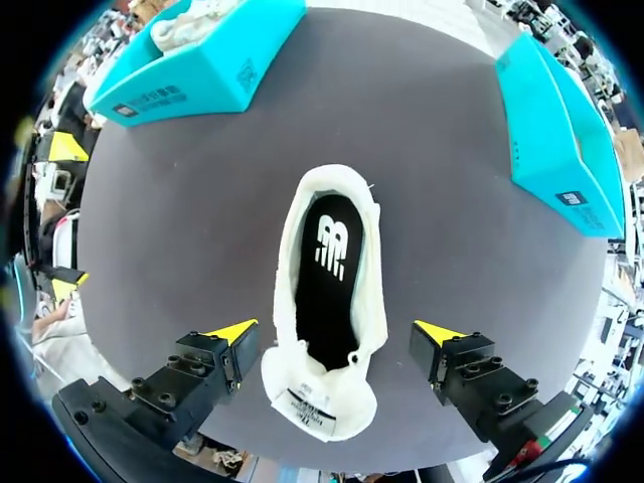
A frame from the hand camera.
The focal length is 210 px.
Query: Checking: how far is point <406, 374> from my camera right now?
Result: approx. 9.8 inches
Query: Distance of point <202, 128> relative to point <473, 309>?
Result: approx. 18.8 inches
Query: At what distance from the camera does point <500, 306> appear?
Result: approx. 9.6 inches
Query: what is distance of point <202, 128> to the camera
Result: approx. 9.3 inches
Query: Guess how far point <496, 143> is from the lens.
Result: approx. 9.1 inches
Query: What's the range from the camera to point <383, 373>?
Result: approx. 9.8 inches
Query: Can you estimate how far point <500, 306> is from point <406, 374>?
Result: approx. 7.0 inches
